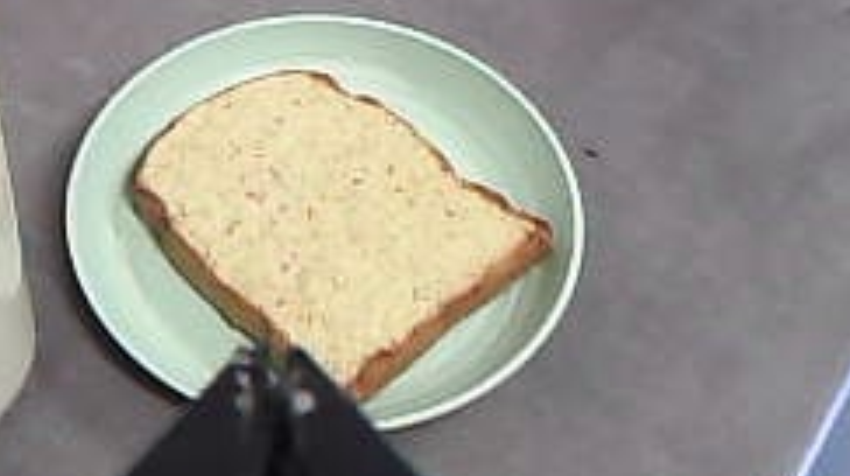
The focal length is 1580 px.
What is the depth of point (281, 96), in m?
0.674
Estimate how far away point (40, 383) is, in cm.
59.1
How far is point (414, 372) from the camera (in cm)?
59.2
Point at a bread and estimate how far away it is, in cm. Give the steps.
Position in the image: (295, 201)
Opposite edges: (176, 120), (458, 321)
Size in pixels = √((458 - 176)² + (321 - 120)²) = 346 px
True size ≈ 14.6 cm
Depth = focal length × true size / size in pixels = 1580 × 14.6 / 346 = 66.7 cm
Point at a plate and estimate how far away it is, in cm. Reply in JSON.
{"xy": [491, 131], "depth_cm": 67.6}
